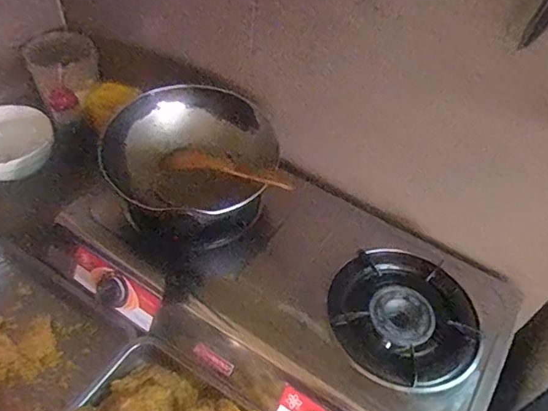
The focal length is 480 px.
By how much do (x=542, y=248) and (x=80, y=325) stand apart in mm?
749

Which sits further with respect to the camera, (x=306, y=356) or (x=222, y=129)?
(x=222, y=129)

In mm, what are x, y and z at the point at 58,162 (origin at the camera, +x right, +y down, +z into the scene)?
(-452, -88, 1005)

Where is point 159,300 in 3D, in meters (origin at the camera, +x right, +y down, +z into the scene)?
(-0.178, 0.149, 0.738)

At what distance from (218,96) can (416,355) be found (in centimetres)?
55.6

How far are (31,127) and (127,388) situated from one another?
25.80 inches

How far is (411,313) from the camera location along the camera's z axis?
2.385ft

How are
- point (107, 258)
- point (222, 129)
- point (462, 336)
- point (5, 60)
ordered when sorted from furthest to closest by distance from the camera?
point (5, 60)
point (222, 129)
point (107, 258)
point (462, 336)

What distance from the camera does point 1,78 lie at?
42.45 inches

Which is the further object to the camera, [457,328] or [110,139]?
[110,139]

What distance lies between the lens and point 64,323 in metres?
0.782

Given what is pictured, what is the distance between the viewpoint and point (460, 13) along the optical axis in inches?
26.85

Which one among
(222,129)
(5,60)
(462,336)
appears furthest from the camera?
(5,60)

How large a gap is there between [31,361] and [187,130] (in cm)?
46.4

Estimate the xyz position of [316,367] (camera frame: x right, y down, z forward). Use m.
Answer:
(0.065, 0.247, 0.716)

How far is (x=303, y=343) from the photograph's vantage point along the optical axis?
0.734 metres

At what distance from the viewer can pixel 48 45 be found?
41.92 inches

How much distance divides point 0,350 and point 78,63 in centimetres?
61.6

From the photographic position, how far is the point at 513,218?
76.9cm

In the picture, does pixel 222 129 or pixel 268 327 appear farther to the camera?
pixel 222 129

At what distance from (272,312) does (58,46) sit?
78.4 cm

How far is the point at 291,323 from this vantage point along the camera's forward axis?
74.7 centimetres

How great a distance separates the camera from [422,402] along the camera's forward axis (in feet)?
2.130
